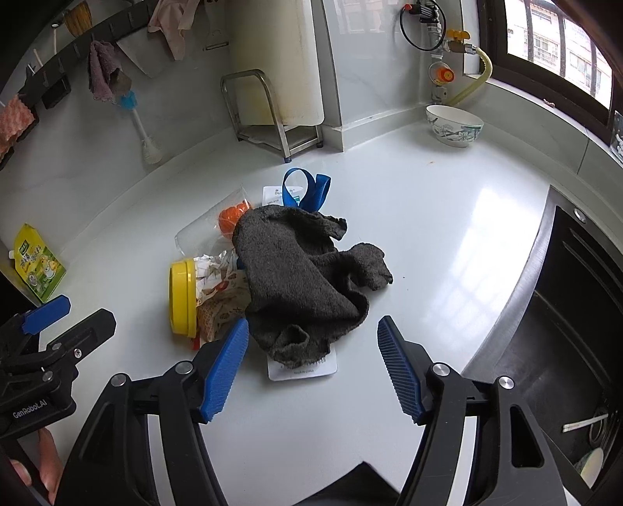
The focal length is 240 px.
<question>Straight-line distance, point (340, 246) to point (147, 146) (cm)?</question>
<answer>The straight-line distance between point (340, 246) and point (147, 146) is 45.1 cm.</answer>
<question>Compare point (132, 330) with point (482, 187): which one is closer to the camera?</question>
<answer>Between point (482, 187) and point (132, 330), the nearer to the camera turns out to be point (132, 330).</answer>
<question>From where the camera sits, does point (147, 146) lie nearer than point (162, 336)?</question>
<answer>No.</answer>
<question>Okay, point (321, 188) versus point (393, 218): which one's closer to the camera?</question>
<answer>When point (321, 188) and point (393, 218) are compared by distance to the camera, the closer is point (321, 188).</answer>
